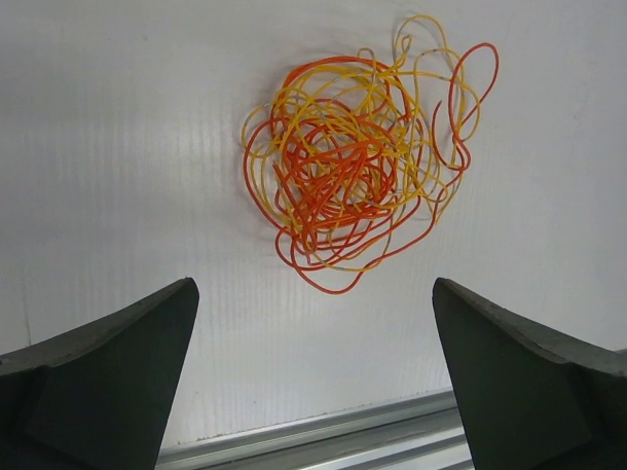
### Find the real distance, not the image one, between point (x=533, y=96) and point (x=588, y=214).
~12.7 cm

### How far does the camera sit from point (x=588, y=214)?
~34.7 cm

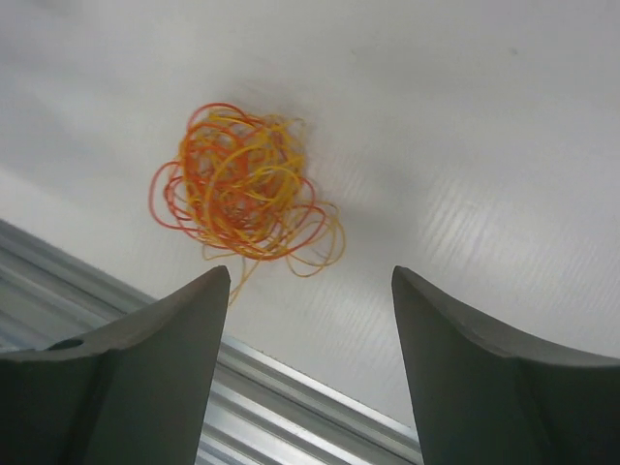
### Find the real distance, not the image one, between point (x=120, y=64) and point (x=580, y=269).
~35.6 cm

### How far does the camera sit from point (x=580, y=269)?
~24.2 cm

